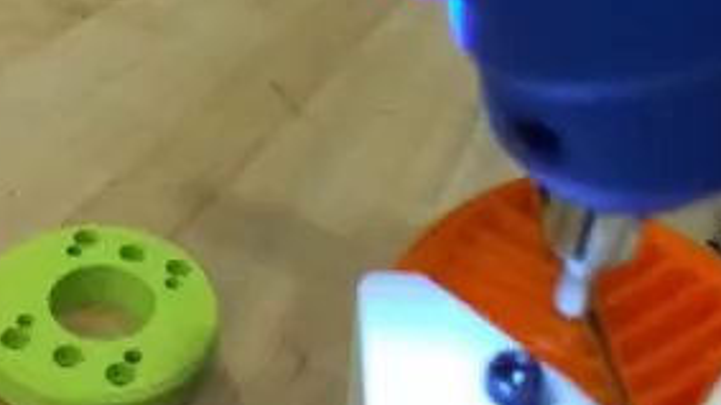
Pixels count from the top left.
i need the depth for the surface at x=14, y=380 Somewhere near 33.2cm.
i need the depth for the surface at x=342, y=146 Somewhere near 53.2cm.
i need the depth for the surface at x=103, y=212 Somewhere near 43.8cm.
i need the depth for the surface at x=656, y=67 Somewhere near 11.7cm.
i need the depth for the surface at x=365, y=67 Somewhere near 60.9cm.
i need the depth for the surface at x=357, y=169 Somewhere near 51.8cm.
